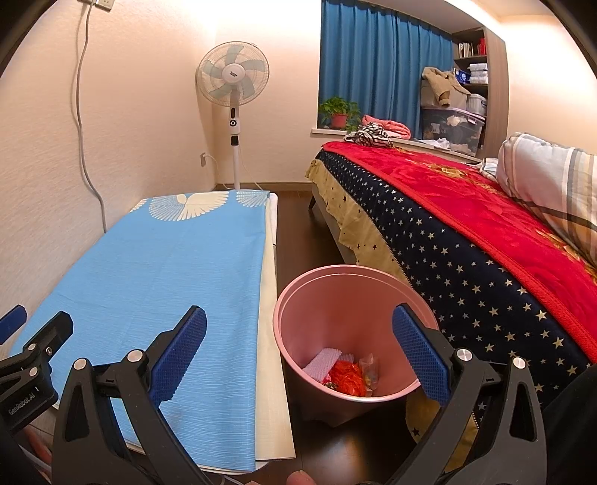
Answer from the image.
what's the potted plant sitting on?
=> the windowsill
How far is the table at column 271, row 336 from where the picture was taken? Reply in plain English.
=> From where the picture was taken, the table at column 271, row 336 is about 26.4 centimeters away.
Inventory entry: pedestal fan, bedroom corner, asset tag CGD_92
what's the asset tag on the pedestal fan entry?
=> CGD_92
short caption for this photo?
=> Gripper arms in a bedroom
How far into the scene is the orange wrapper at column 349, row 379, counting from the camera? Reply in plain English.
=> The orange wrapper at column 349, row 379 is at a depth of 38.8 centimeters.
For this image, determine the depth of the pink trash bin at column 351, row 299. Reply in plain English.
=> The z-distance from the camera to the pink trash bin at column 351, row 299 is 41.5 centimeters.
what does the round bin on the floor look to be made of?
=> plastic
